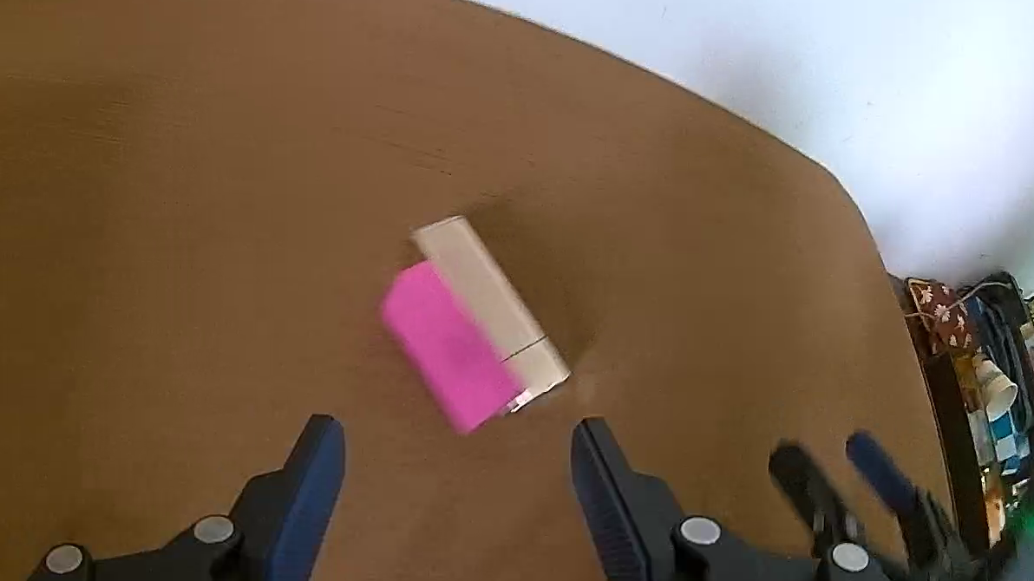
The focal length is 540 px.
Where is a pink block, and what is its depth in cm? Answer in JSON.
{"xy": [472, 382], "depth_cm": 21.1}
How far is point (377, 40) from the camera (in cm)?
32.6
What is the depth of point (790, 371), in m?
0.322
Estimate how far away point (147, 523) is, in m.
0.157
